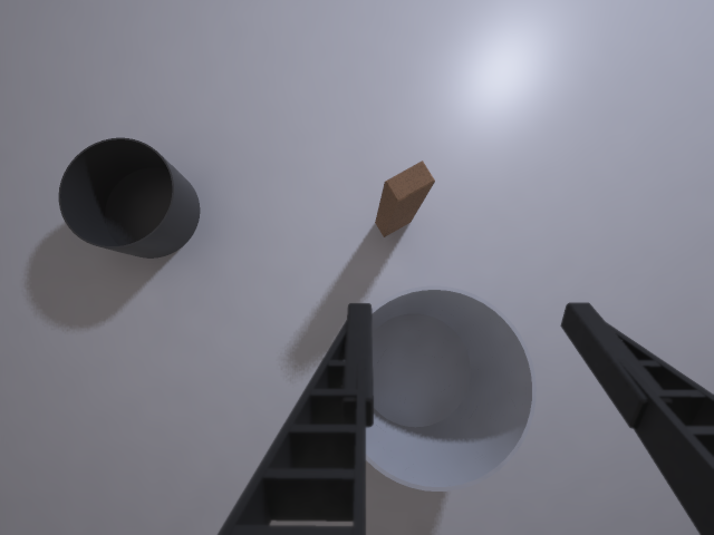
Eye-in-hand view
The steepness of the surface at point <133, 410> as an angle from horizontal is 0°.
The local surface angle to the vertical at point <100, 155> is 1°.
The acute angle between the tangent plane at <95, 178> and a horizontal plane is 88°.
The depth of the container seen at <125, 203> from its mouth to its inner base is 0.05m.
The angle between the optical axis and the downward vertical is 7°.
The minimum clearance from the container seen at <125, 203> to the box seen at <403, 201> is 0.14m.
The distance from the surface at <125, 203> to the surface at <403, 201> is 0.23m.
